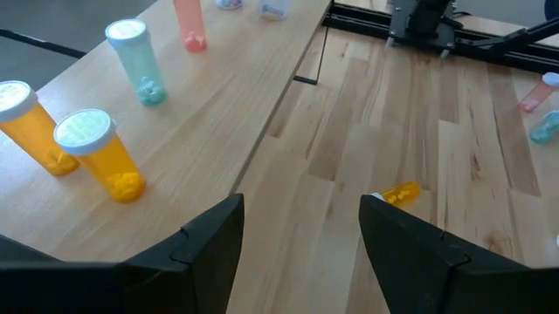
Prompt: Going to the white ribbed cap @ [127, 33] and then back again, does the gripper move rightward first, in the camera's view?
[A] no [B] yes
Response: A

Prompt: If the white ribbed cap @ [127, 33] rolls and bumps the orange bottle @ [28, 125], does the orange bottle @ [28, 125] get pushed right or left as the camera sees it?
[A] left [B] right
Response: A

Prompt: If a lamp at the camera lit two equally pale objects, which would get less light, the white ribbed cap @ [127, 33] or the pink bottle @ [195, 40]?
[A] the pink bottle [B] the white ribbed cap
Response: A

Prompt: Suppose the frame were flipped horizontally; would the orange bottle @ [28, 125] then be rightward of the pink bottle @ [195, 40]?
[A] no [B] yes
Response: B

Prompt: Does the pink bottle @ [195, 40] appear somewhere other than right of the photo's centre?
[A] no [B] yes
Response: B

